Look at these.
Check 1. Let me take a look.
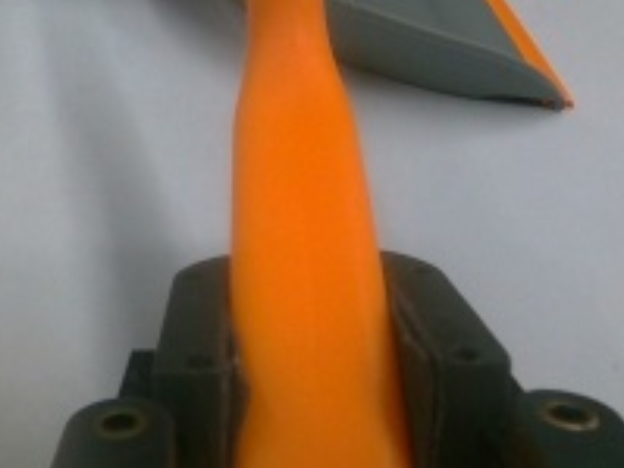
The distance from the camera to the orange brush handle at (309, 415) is 77 millimetres.
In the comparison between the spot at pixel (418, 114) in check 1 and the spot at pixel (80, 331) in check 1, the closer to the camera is the spot at pixel (80, 331) in check 1.
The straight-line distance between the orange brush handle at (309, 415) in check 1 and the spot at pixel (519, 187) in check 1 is 171 millimetres.
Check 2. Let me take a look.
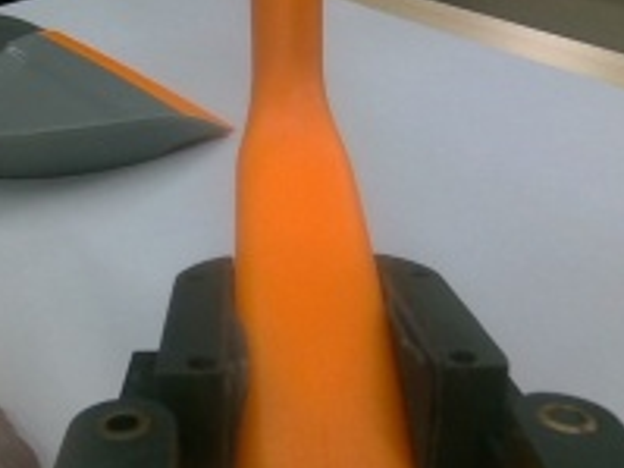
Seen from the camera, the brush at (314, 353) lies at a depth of 84 millimetres.
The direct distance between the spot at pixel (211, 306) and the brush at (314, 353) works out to 16 millimetres.
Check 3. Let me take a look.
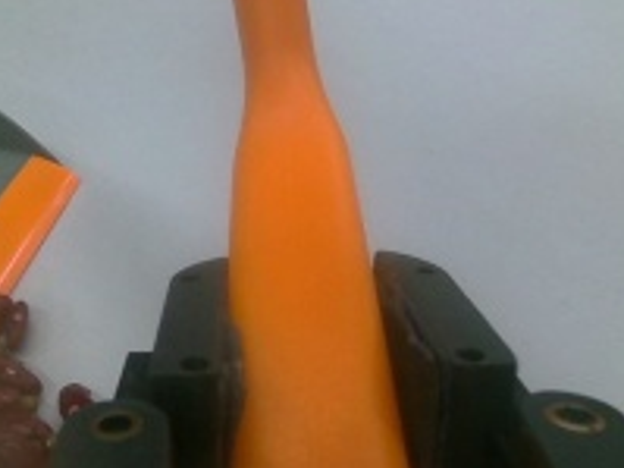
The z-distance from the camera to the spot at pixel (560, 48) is 309 millimetres.
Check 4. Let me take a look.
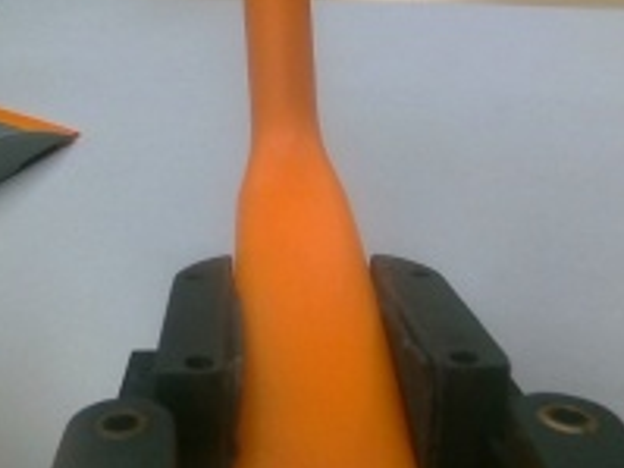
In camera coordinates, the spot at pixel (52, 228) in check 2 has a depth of 264 millimetres.
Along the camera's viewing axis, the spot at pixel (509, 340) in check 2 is 224 millimetres out.
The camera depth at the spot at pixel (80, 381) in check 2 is 200 millimetres.
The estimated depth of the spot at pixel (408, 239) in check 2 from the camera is 266 millimetres.
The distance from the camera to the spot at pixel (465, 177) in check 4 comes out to 257 millimetres.
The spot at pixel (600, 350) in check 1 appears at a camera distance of 192 millimetres.
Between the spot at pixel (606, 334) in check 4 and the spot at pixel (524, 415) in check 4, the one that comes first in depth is the spot at pixel (524, 415) in check 4.
